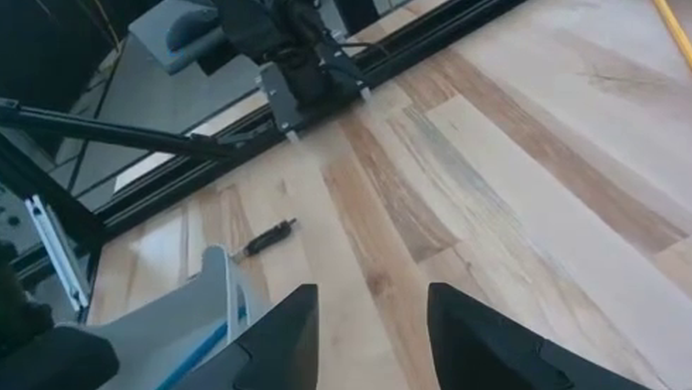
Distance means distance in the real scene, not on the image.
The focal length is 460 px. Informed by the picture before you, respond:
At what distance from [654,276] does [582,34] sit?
0.30 meters

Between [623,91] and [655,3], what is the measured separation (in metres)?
0.13

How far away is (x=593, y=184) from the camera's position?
35.7cm

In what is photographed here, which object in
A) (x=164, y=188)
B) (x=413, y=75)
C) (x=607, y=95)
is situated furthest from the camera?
(x=164, y=188)

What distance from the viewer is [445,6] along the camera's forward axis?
0.62m

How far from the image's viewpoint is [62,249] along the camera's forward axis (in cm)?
54.4

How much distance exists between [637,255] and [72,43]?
4.73m

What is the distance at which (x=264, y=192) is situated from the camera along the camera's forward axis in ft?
1.75

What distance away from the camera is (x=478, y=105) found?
1.586 feet

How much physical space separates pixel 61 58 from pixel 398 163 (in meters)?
4.42

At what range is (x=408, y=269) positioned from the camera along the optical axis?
0.37 meters

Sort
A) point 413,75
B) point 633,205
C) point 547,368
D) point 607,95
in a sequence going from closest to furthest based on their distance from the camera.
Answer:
point 547,368 < point 633,205 < point 607,95 < point 413,75

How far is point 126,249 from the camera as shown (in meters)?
0.58

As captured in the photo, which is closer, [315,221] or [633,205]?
[633,205]

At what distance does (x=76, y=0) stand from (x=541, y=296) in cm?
484.2

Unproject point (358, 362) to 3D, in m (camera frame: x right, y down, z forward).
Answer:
(0.009, 0.123, 0.331)

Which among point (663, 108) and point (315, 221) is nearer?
point (663, 108)

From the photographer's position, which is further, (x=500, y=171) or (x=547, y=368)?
(x=500, y=171)

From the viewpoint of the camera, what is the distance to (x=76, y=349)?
22.5 cm

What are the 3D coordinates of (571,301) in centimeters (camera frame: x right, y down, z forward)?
(14.6, 7.0, 30.0)

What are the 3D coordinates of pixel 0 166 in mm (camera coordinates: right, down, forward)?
(-400, -34, 513)

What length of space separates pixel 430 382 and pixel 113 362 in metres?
0.19

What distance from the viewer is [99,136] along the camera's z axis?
52.9 centimetres
